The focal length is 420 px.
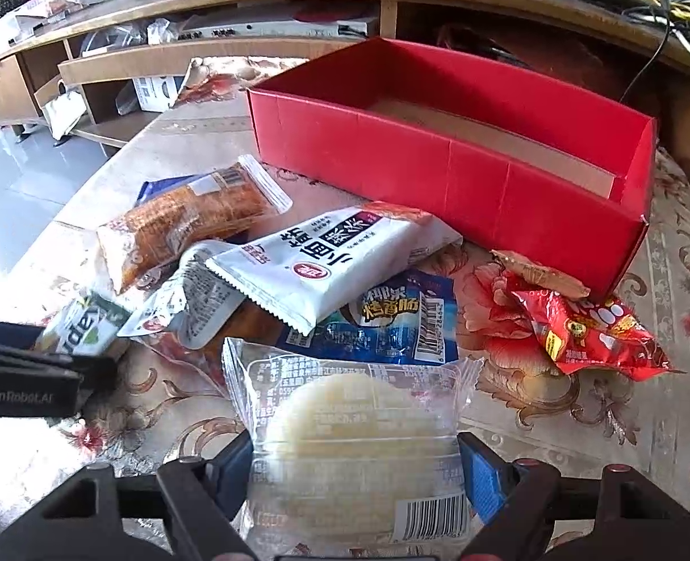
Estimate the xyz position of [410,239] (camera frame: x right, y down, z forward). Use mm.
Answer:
(36, -23, 232)

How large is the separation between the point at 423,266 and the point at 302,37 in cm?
35.8

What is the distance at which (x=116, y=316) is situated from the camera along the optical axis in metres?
0.219

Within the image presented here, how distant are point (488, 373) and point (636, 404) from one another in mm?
91

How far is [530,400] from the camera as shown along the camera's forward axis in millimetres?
195

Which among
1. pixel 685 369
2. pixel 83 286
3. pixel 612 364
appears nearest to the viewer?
pixel 612 364

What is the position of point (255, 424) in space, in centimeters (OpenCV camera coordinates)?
(-2.8, 4.3, 12.2)

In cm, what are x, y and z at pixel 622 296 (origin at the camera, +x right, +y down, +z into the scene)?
(18.0, 0.5, 23.3)

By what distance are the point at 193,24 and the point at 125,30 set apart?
0.612ft

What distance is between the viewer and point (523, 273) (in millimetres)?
196

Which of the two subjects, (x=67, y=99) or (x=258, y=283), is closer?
(x=258, y=283)

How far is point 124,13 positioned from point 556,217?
643 mm

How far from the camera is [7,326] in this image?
0.191 m

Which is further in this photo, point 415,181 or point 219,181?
point 219,181

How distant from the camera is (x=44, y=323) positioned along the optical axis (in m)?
0.243

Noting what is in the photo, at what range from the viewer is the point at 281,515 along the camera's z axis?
104 mm

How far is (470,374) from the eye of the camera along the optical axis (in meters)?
0.134

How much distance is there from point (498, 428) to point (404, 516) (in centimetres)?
10.1

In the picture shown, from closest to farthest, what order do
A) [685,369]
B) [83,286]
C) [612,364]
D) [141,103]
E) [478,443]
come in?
1. [478,443]
2. [612,364]
3. [685,369]
4. [83,286]
5. [141,103]

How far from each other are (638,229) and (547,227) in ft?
0.165

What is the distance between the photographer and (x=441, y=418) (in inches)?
4.70

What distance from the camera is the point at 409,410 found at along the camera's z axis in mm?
119

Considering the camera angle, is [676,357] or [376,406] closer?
[376,406]
